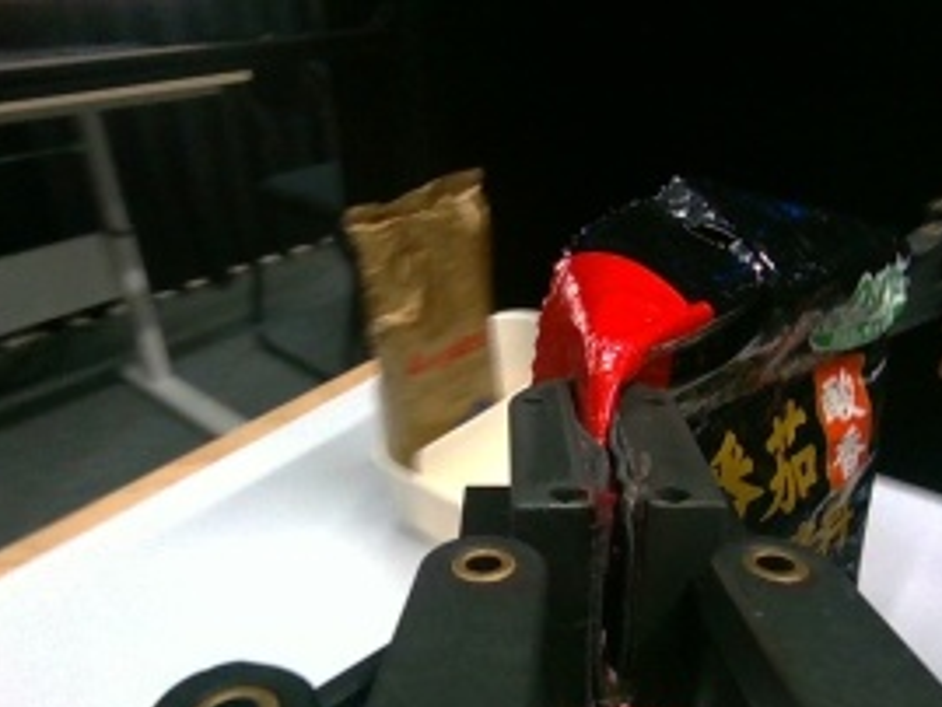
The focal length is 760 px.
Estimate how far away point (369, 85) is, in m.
1.349
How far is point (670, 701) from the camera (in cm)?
8.4
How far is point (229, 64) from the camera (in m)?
1.184
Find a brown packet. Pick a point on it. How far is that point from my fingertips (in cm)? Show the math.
Where the fingertips would meet: pixel (580, 471), depth ≈ 11.4 cm
Brown packet: pixel (418, 236), depth ≈ 40.4 cm
Forward = object depth − fingertip depth = 40.4 − 11.4 = 29.0 cm
Right of the fingertips ≈ -6.1 cm
Down from the fingertips ≈ -10.6 cm
Distance = √(forward² + right² + down²) = √(29.0² + (-6.1)² + (-10.6)²) = 31.5 cm
